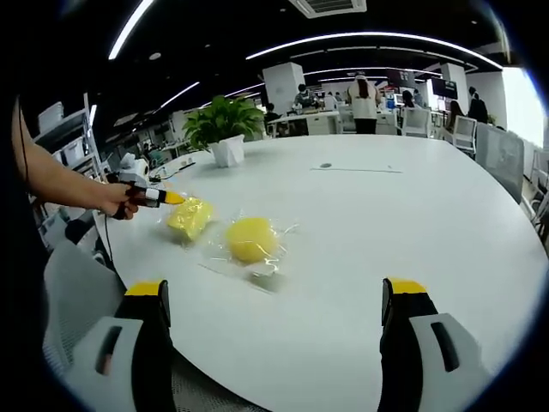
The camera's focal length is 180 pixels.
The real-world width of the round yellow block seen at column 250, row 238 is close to 0.08 m.
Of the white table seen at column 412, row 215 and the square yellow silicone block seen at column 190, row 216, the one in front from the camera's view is the white table.
